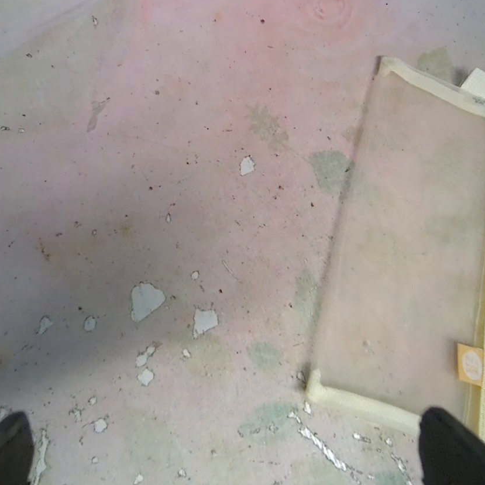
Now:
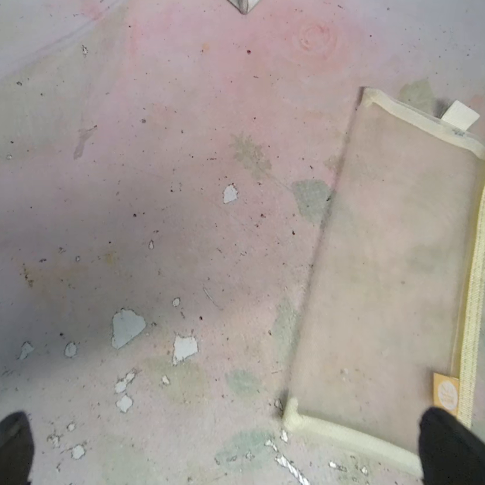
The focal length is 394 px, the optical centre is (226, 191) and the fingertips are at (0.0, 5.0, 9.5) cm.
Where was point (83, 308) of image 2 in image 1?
[101, 282]
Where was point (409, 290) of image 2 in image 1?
[431, 261]
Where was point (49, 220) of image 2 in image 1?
[64, 194]
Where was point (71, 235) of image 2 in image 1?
[86, 208]
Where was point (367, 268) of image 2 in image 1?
[388, 239]
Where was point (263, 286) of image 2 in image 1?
[282, 258]
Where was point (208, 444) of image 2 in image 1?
[231, 417]
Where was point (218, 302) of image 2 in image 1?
[237, 274]
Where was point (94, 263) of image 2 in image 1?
[111, 237]
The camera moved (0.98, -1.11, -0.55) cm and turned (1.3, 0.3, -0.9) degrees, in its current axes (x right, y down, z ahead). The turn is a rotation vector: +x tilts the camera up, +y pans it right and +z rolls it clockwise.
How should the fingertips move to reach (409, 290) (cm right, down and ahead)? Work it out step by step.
Same point in image 1: (431, 261)
Lens distortion: small
Corrected for the turn = (431, 261) rotated by (-1.3, -0.3, 0.9) degrees = (428, 273)
Disparity in x = 428 - 409 = 19 px
Pixels from centre = 428 - 226 = 202 px
Depth = (focal length * move right - pixels from centre * move ahead) / disparity = (394 * 0.98 - 202 * (-0.55)) / 19 = (386.12 - (-111.1)) / 19 = 497.22 / 19 = 26.2 cm
Right of the camera: about 12.2 cm
Down from the camera: about 6.1 cm
From the fingertips = (right, down, depth) - fingertips = (12.2, 6.1, 26.2) - (0.0, 5.0, 9.5) = (12.2, 1.1, 16.7) cm
Would closing now pinch that exact spot? no
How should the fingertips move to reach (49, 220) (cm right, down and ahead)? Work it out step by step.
Same point in image 1: (64, 194)
Lens distortion: small, but non-square pixels can throw off triangulation
Estimated depth: about 23.6 cm
Right of the camera = (x - centre x) * depth / focal length = (49 - 226) * 23.6 / 394 = -10.6 cm
Down from the camera = (y - centre y) * depth / focal length = (220 - 191) * 23.6 / 394 = 1.7 cm
From the fingertips = (right, down, depth) - fingertips = (-10.6, 1.7, 23.6) - (0.0, 5.0, 9.5) = (-10.6, -3.3, 14.1) cm
Would closing now pinch that exact spot? no
